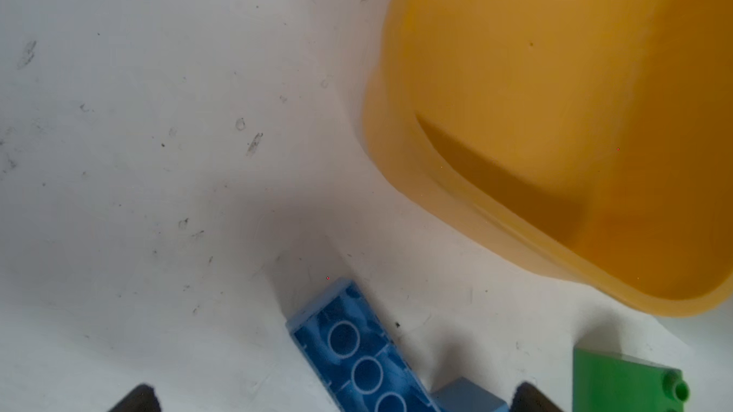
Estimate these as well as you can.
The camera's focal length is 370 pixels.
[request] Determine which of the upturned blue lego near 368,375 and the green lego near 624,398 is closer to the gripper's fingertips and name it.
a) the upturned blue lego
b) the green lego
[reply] a
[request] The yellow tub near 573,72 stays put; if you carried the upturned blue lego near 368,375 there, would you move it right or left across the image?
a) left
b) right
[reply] b
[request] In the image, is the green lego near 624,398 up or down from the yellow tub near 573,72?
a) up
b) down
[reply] b
